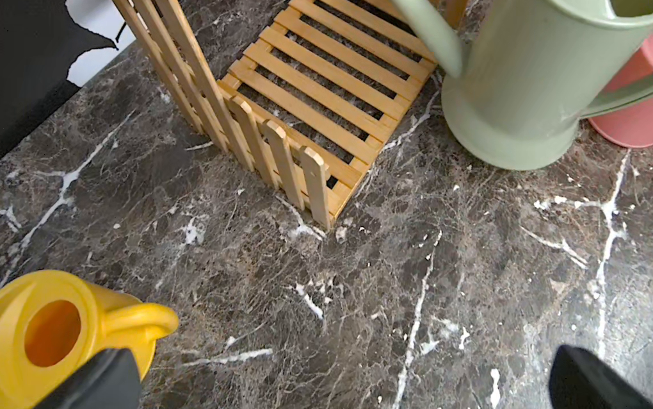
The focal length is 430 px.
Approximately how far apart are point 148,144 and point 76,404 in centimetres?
47.3

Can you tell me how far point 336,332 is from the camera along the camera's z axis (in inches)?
17.46

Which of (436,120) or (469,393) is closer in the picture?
(469,393)

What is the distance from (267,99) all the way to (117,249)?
224mm

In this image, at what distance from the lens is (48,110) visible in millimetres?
539

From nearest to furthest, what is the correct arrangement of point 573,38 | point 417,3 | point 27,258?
point 573,38, point 417,3, point 27,258

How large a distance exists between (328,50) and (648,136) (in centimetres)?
37.8

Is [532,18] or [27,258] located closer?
[532,18]

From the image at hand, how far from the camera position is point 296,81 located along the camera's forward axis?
1.684ft

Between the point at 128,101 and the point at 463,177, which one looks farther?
the point at 128,101

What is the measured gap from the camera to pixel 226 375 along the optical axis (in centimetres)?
43.9

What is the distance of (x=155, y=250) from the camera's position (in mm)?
477

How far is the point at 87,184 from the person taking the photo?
1.651 ft

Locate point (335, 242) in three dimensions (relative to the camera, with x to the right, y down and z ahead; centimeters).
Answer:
(0.9, 3.4, 46.9)

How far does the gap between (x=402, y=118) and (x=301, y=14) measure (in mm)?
192

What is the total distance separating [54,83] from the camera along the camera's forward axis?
1.713 feet

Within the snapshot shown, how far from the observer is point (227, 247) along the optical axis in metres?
0.473

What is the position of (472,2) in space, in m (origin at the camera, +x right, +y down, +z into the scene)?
(0.203, -0.263, 0.556)

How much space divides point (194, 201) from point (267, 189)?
3.19 inches

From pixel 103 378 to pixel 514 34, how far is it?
32.6 cm

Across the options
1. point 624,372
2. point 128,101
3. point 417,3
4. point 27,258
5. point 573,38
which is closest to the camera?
point 573,38

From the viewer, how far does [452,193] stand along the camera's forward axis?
478 millimetres

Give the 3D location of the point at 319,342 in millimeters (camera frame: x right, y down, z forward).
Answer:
(-6, 119, 442)
